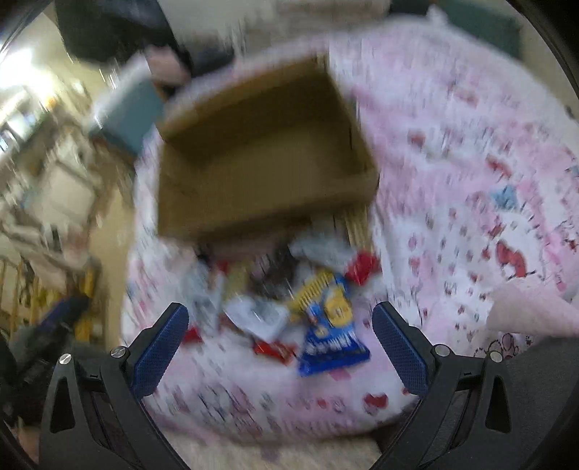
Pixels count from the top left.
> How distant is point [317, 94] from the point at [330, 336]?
0.32 m
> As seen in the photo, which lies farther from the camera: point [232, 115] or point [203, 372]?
point [232, 115]
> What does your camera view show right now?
Your two black gripper fingers are over a floral-patterned cloth where a blue packet and other small colourful items lie in front of an empty open brown box.
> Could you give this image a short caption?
Small packets beside an empty box on floral fabric
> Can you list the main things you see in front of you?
Open box, assorted small packets, floral cloth, black gripper fingers
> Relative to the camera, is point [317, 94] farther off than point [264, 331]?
yes
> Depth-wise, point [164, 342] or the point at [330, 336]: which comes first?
point [164, 342]
